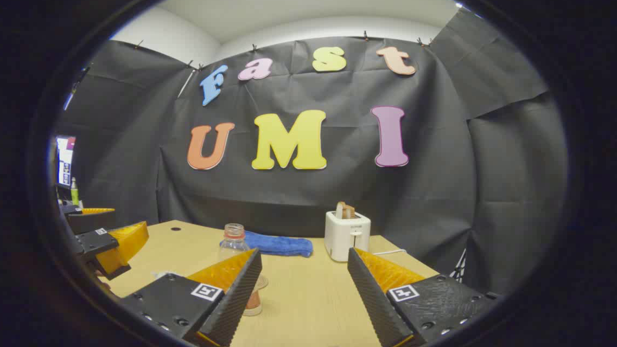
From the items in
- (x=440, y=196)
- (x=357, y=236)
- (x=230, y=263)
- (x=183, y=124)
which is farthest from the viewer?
(x=183, y=124)

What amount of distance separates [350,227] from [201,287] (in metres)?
0.481

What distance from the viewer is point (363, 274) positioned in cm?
9.6

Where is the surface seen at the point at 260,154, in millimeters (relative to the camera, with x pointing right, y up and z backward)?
(-234, 107, -830)

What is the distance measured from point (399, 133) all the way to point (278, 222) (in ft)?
2.353

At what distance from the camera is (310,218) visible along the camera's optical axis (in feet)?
2.455

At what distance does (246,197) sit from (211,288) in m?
0.788

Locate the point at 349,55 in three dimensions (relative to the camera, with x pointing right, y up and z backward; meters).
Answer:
(0.261, 0.854, -0.849)

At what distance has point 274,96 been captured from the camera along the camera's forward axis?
34.96 inches

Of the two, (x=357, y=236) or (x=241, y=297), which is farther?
(x=357, y=236)

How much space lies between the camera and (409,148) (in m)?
0.665

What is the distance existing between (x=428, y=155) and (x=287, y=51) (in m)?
1.180

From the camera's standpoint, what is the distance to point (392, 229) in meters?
0.680

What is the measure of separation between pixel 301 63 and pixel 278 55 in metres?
0.253

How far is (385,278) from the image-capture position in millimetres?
83

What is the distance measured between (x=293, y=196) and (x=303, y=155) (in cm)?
20.8

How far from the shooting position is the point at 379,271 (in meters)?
0.094

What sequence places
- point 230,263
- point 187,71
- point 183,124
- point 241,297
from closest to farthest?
point 241,297, point 230,263, point 183,124, point 187,71

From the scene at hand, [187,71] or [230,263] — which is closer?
[230,263]

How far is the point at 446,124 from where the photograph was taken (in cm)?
60.3

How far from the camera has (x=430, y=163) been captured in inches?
24.64

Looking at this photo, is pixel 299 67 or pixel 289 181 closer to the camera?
pixel 289 181

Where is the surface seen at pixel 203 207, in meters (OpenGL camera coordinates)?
(-0.604, -0.225, -0.859)
